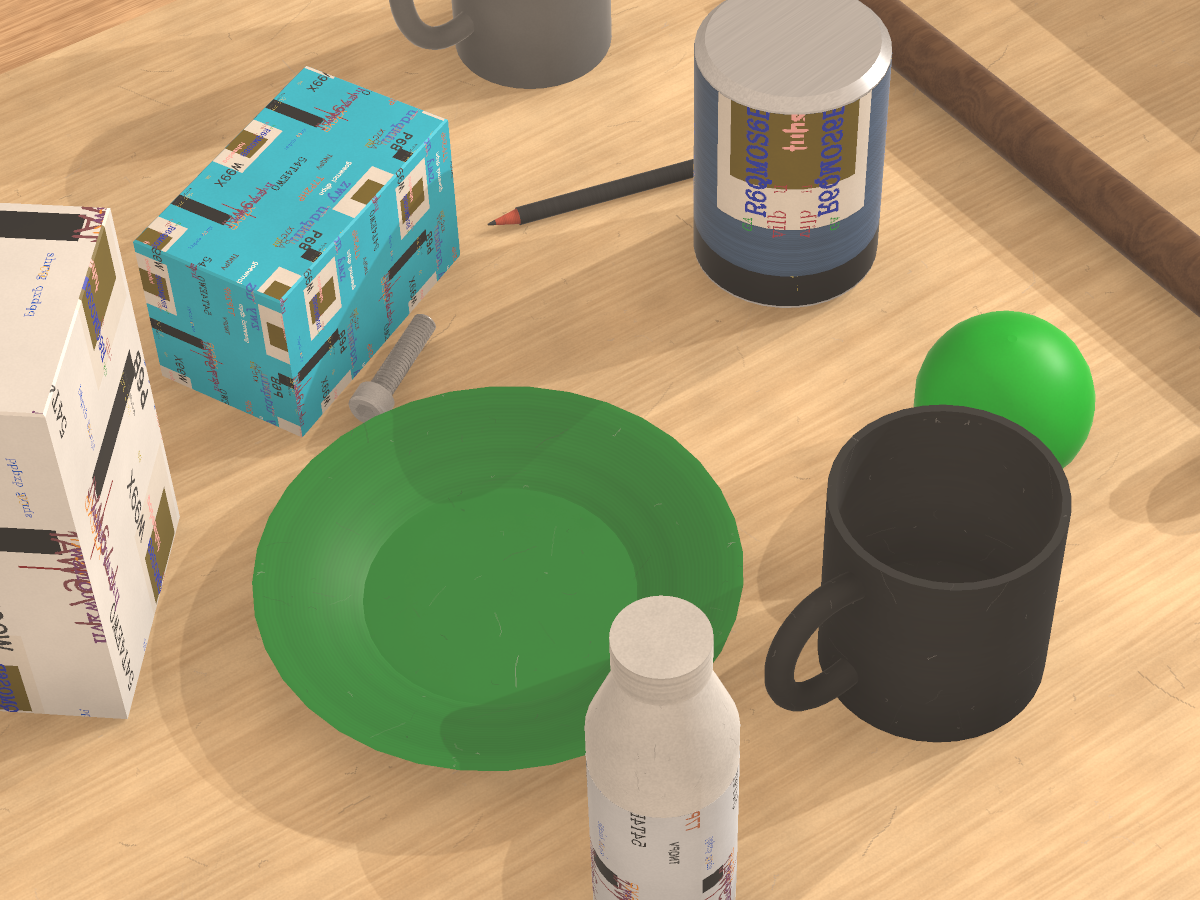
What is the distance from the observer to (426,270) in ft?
3.44

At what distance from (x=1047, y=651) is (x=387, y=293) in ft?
0.95

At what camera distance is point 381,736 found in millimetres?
894

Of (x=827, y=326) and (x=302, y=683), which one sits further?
(x=827, y=326)

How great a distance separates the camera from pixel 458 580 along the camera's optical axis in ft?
3.13

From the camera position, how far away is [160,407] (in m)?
1.02

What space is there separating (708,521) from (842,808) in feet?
0.40

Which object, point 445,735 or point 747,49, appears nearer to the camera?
point 445,735

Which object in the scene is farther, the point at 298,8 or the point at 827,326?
the point at 298,8

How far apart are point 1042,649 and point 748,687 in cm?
10.3

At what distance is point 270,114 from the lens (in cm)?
101.8

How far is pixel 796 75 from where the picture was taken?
0.97 m

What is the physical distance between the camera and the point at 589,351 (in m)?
1.03

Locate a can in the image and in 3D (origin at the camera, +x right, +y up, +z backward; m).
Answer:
[789, 147], at (0.070, 0.112, -0.977)

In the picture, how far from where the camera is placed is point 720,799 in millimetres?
794

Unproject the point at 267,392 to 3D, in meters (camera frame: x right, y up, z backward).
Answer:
(-0.126, 0.022, -0.997)

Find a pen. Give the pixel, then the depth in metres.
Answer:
(598, 194), 1.083 metres

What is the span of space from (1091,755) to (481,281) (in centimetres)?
31.8

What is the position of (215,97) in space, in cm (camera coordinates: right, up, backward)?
(-16.6, 15.2, -113.8)
